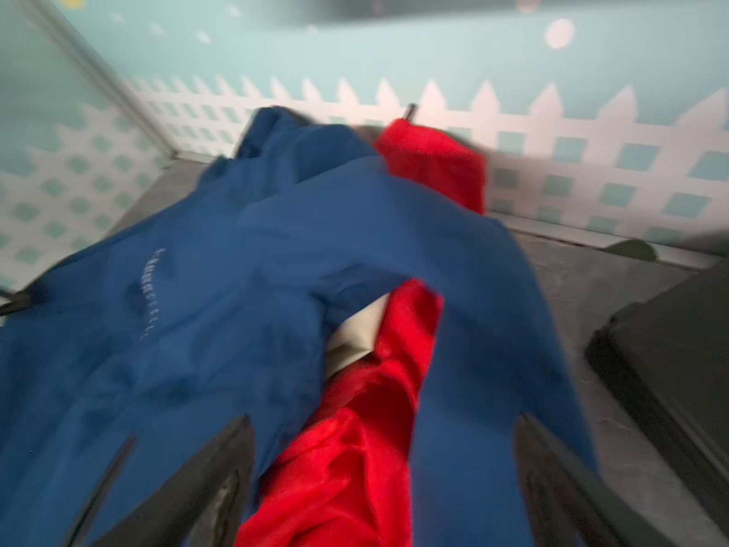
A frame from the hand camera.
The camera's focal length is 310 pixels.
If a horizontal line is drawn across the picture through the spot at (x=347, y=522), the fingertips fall above it.
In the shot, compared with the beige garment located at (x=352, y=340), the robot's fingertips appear lower.
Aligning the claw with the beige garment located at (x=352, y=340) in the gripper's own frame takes 3.0 cm left and 9.3 cm down.
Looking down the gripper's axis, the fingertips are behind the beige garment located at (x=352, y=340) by 15.7 cm.
